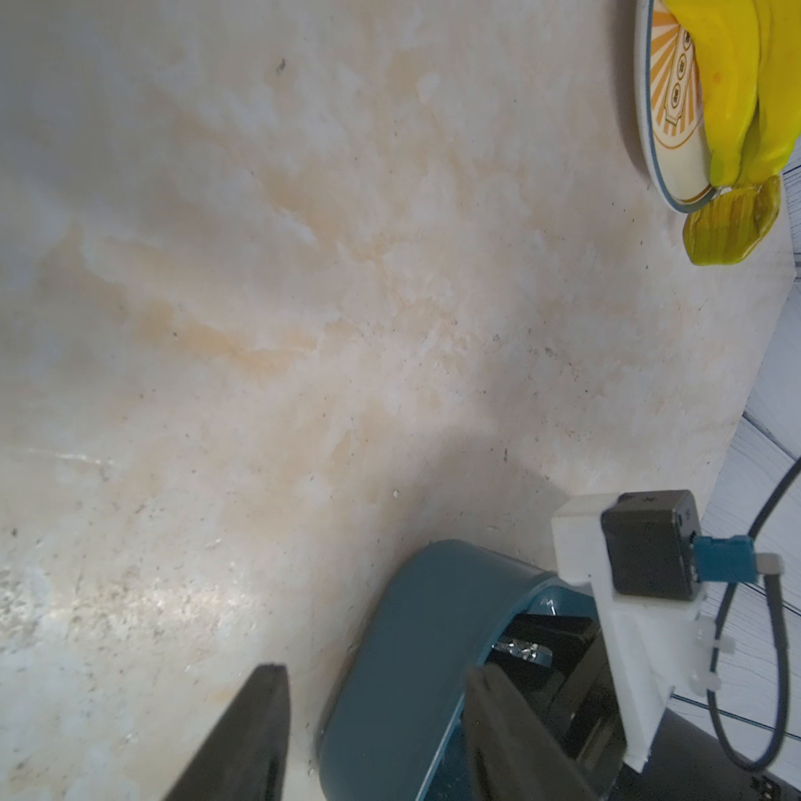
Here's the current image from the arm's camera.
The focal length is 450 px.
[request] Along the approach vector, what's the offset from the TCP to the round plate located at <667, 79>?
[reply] Still 25.5 centimeters.
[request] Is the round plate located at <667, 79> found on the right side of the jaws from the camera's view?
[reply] yes
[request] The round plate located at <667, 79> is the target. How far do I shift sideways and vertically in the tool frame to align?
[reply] It's 18.0 centimeters to the right and 13.5 centimeters up.
